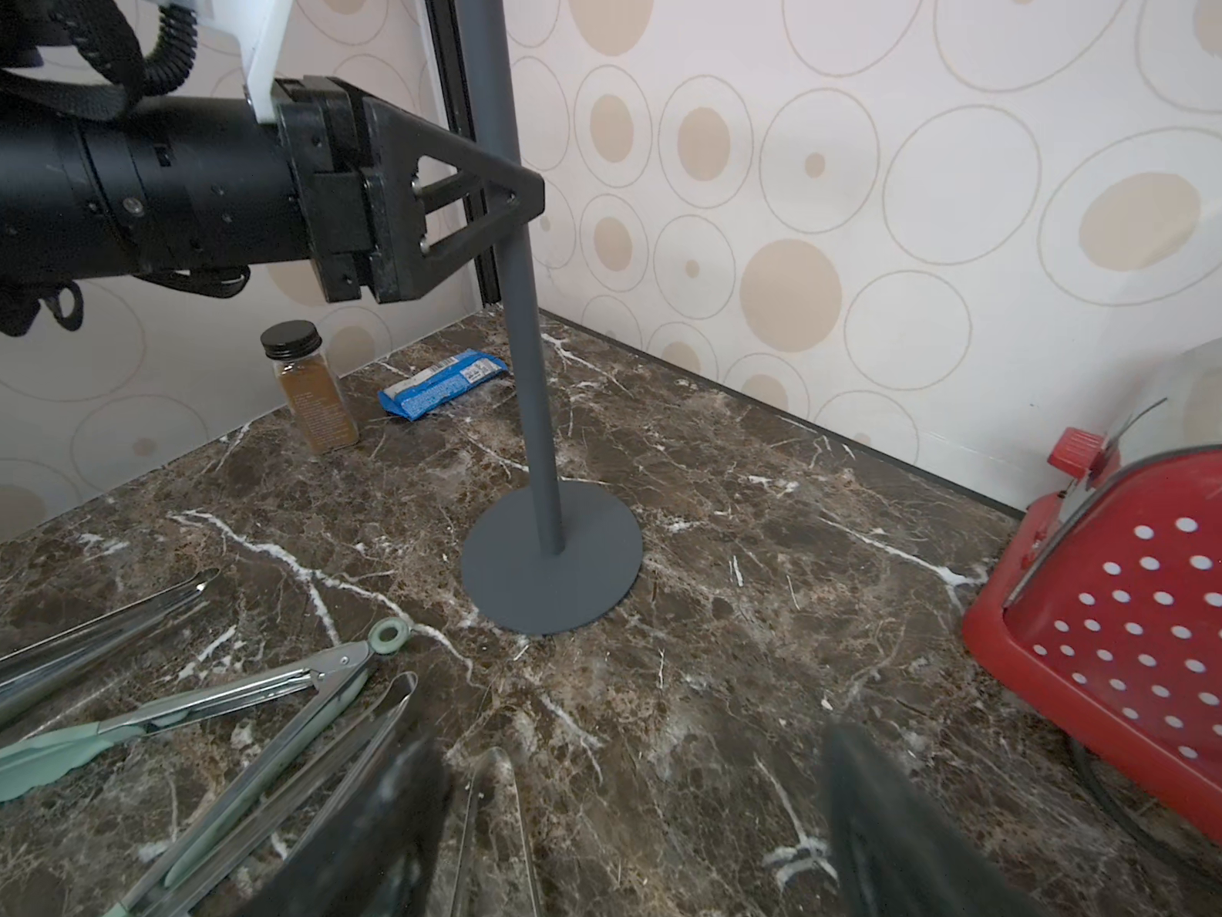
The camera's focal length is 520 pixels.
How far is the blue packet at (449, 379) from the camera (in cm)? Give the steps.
True span: about 12.7 cm
Edges: (386, 410), (496, 358)
Span in the image = sqrt((496 - 386)^2 + (410 - 358)^2) = 122 px
Distance = focal length * true span / span in the image = 520 * 12.7 / 122 = 54.1 cm
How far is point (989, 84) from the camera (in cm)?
35.3
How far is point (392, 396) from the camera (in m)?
0.534
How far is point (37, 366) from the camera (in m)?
0.439
